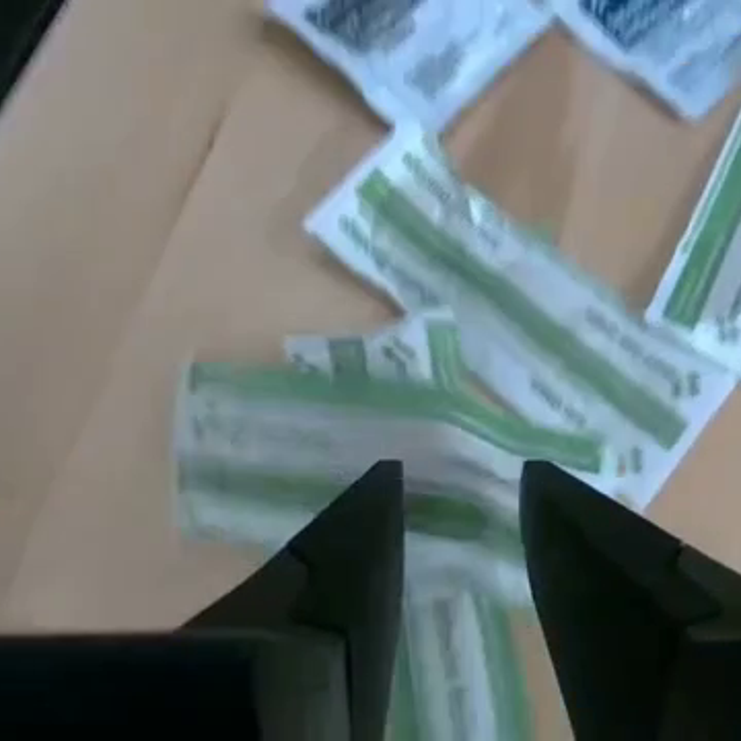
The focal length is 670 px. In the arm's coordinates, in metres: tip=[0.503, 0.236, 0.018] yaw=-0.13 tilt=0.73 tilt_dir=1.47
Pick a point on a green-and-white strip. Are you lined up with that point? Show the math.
Green-and-white strip: pixel (334, 445)
Where the gripper would land if it went straight down: (466, 500)
Offset right in the picture ≈ -0.026 m
Offset up in the picture ≈ 0.011 m
Picture right, in the arm's axes = (cos(yaw), sin(yaw)) = (cos(-0.13), sin(-0.13)) = (0.992, -0.130)
Picture up, in the arm's axes = (-sin(yaw), cos(yaw)) = (0.130, 0.992)
Move = offset right × picture right + offset up × picture up = -0.026 × (0.992, -0.130) + 0.011 × (0.130, 0.992) = (-0.024, 0.014) m
Target = tip + move = (0.503, 0.236) + (-0.024, 0.014) = (0.479, 0.250) m
Length of the move = √((-0.024)² + 0.014²) = 0.028 m
Lined up (within 0.02 m)? 0.028 ≥ 0.02, so no
